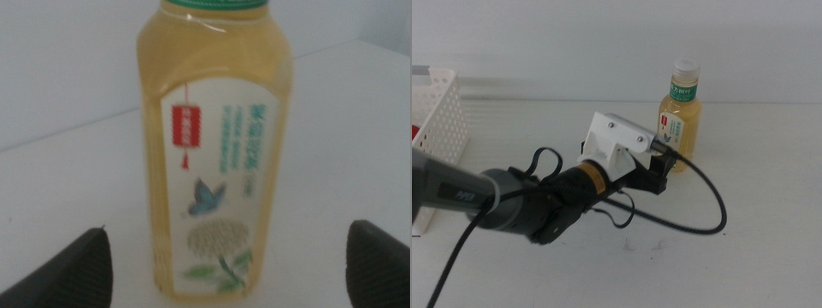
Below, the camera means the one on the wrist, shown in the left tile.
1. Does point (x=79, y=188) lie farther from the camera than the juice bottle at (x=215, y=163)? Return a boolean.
true
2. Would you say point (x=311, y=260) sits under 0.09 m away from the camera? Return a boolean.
false
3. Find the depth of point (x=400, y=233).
about 0.253 m
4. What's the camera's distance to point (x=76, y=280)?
about 0.094 m
